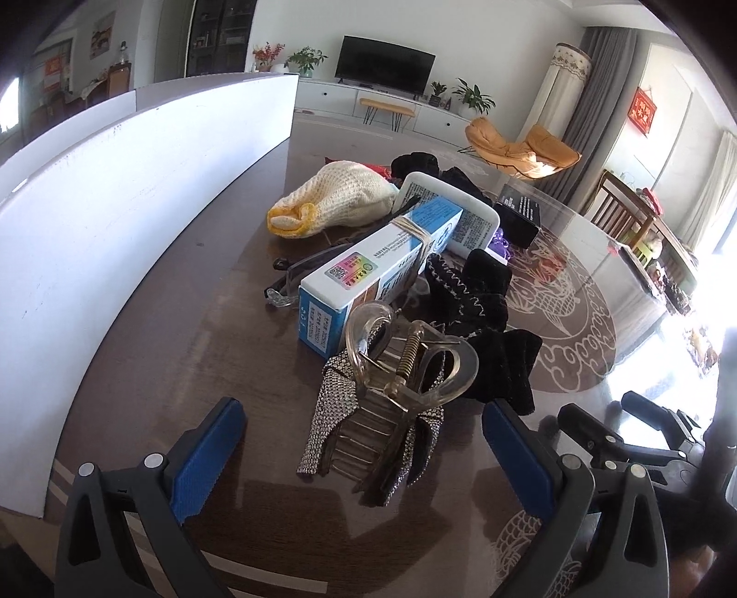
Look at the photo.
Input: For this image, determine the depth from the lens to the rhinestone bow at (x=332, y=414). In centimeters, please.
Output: 11.2 cm or so.
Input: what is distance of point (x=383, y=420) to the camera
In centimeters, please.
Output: It's about 12.9 cm away.
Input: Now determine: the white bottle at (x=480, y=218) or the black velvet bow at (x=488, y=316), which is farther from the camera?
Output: It's the white bottle.
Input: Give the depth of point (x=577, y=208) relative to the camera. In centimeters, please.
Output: 183.1 cm from the camera.
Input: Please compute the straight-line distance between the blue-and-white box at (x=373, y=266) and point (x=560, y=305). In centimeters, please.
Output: That's roughly 21.5 cm.
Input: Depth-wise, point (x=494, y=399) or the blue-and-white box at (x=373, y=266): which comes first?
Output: Point (x=494, y=399).
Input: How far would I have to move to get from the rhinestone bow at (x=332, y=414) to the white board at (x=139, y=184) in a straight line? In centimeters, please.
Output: The distance is about 16.8 cm.
